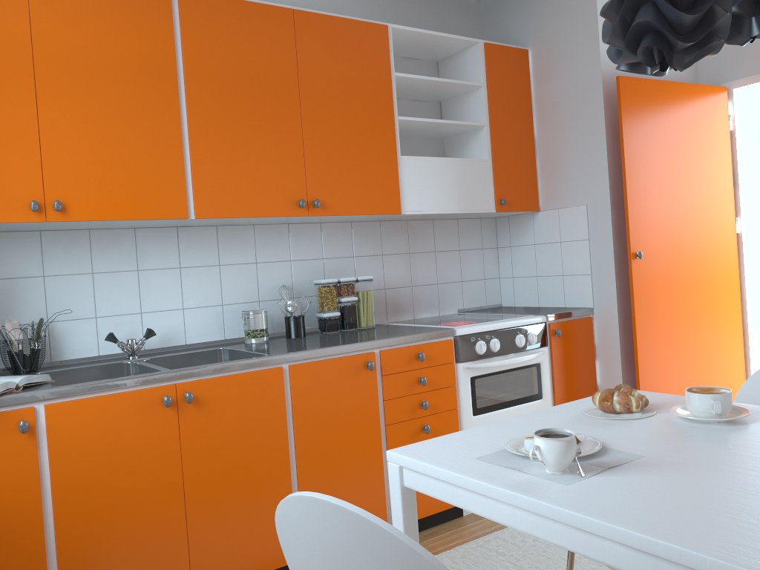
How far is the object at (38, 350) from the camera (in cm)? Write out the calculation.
Edge pixels: (46, 330), (31, 371)
True span ~ 16.9 cm
Span in the image = sqrt((46 - 31)**2 + (371 - 330)**2) = 44 px
Focal length ~ 660 px
Depth = focal length * true span / span in the image = 660 * 16.9 / 44 = 253.5 cm
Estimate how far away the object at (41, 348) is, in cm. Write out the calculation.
Edge pixels: (44, 329), (38, 370)
True span ~ 16.2 cm
Span in the image = sqrt((44 - 38)**2 + (370 - 329)**2) = 41 px
Depth = focal length * true span / span in the image = 660 * 16.2 / 41 = 260.8 cm
